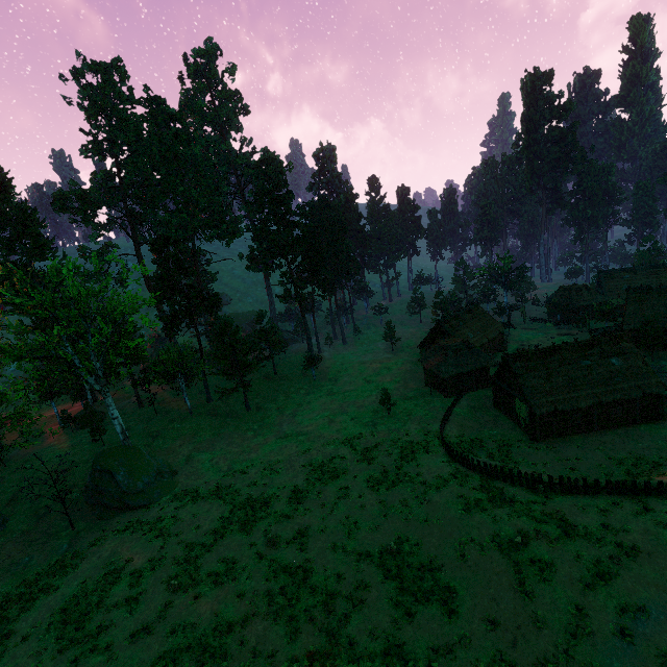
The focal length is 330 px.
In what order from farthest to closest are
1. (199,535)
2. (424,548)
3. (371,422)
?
1. (371,422)
2. (199,535)
3. (424,548)

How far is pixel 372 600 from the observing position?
19078mm

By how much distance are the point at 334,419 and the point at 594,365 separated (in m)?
28.6

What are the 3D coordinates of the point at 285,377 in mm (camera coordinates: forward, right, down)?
(56500, -8210, 7504)

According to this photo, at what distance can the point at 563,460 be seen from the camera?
29.4 m

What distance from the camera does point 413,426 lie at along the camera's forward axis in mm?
37219

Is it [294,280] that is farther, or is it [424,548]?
[294,280]

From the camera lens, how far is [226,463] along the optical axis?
37219 mm

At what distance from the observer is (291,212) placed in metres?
59.6

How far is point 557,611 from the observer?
16.0 m

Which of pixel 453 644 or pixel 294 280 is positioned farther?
pixel 294 280

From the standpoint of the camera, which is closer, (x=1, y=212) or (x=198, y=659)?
(x=198, y=659)

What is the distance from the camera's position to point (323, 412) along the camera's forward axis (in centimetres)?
4494

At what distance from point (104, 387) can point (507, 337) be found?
61783 mm

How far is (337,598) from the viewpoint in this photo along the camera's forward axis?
1953cm

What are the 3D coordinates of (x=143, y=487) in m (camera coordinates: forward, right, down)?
(32.88, -18.75, 15.15)

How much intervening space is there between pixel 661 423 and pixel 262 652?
38.4m

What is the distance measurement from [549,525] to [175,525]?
2785cm

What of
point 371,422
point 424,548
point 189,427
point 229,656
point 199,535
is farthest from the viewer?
point 189,427

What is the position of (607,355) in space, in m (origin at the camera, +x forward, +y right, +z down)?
(33.47, 27.45, 2.25)

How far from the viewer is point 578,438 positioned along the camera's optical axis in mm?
31812

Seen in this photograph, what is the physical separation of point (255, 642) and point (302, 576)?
13.7 ft

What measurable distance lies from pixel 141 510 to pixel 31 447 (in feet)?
85.1
